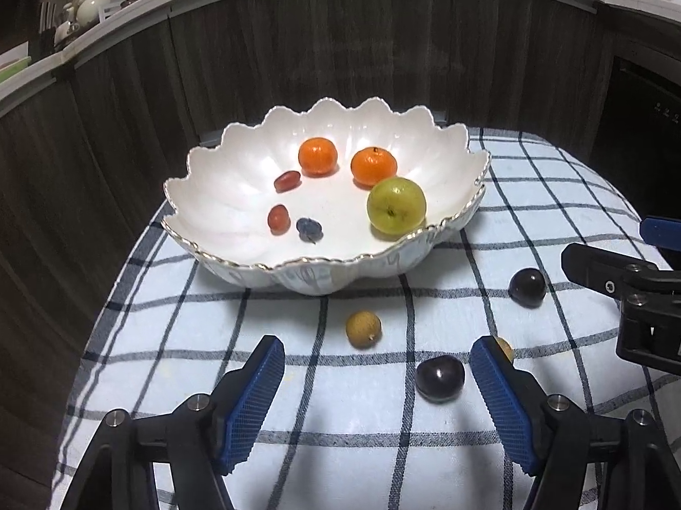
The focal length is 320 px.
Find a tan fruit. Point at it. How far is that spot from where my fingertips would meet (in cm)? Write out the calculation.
Where the fingertips would meet: at (376, 340), depth ≈ 13.1 cm
Tan fruit: at (363, 329), depth ≈ 19.1 cm
Forward = object depth − fingertip depth = 19.1 − 13.1 = 6.0 cm
Right of the fingertips ≈ -0.9 cm
Down from the fingertips ≈ 0.9 cm
Total distance = √(forward² + right² + down²) = √(6.0² + (-0.9)² + 0.9²) = 6.1 cm
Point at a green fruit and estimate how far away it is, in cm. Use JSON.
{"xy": [396, 205], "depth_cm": 23.8}
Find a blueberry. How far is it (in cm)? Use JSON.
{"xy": [309, 229], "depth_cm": 25.3}
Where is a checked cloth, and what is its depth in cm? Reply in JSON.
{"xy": [329, 447], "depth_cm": 15.1}
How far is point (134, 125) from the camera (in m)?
0.57
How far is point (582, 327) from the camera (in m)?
0.20
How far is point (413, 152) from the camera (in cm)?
33.2
